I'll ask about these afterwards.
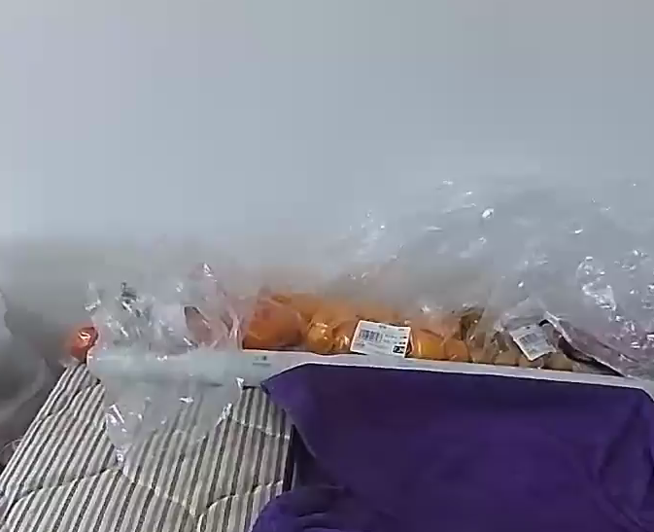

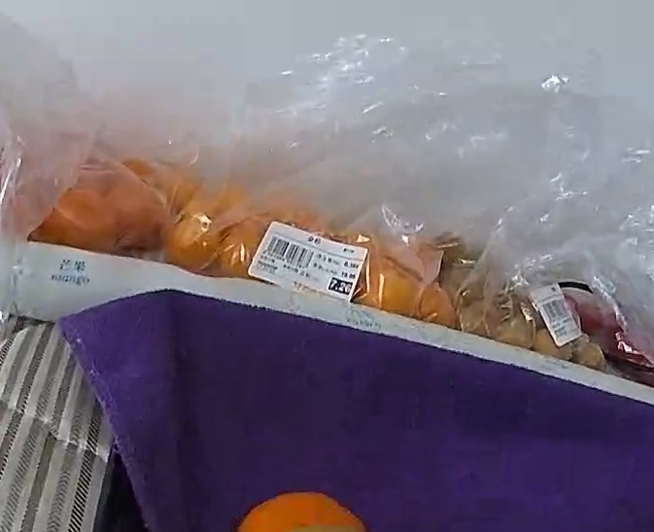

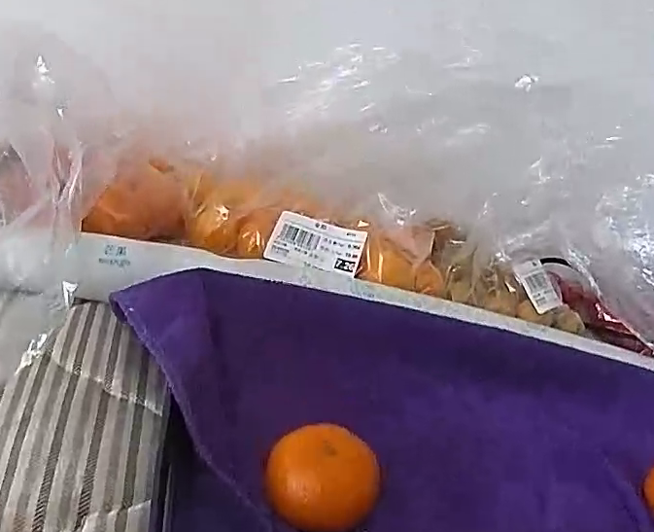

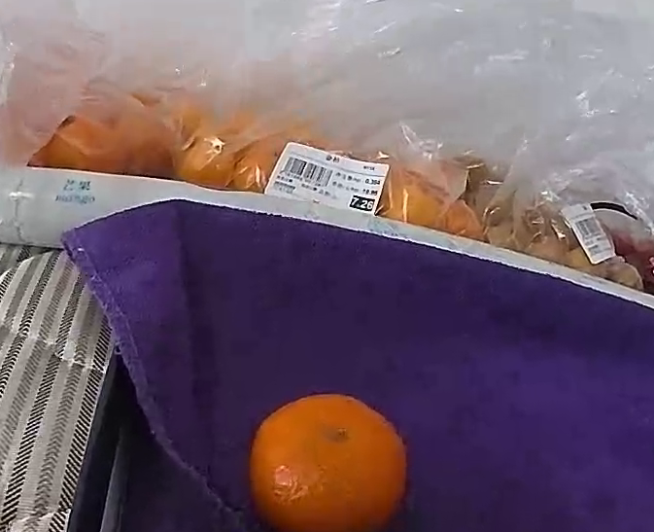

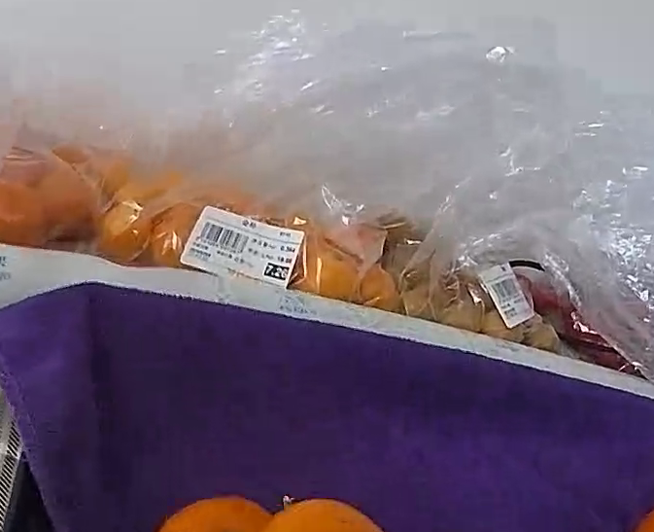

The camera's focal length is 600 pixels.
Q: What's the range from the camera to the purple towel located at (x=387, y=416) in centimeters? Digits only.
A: 24.5
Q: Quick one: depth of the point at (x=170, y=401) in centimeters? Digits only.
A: 20.7
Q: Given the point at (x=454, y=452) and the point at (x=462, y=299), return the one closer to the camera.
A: point at (x=454, y=452)
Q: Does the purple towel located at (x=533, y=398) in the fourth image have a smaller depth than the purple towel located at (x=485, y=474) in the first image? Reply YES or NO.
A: YES.
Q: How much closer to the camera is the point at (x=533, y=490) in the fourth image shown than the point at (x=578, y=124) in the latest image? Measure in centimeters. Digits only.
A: 19.2
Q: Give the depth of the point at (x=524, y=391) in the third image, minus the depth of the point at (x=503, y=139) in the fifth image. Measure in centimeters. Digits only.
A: -5.7
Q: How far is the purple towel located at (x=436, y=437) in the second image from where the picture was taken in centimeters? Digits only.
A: 25.0
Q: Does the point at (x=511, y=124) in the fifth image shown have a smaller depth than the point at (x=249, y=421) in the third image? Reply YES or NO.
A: NO.
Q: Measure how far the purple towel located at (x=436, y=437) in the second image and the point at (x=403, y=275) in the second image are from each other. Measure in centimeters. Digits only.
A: 10.3
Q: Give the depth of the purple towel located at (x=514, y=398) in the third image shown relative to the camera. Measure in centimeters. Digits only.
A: 31.3
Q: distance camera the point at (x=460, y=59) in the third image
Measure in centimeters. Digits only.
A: 42.0
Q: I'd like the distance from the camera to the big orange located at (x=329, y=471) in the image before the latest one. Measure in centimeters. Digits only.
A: 13.7
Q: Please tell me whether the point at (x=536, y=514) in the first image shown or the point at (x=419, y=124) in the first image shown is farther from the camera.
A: point at (x=419, y=124) in the first image shown
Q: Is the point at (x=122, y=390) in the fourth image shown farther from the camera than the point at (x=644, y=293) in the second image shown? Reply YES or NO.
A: NO.
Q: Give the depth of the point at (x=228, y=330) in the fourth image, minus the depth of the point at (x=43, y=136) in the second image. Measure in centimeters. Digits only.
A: -6.5
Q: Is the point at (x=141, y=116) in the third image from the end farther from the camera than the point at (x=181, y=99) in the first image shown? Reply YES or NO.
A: NO.
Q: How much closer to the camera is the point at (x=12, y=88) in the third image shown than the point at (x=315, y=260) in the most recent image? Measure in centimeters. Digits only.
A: 10.2
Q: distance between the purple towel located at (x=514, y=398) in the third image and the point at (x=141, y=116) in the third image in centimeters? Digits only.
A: 30.6
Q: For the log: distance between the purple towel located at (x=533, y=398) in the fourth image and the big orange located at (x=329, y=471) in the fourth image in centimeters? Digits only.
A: 12.1
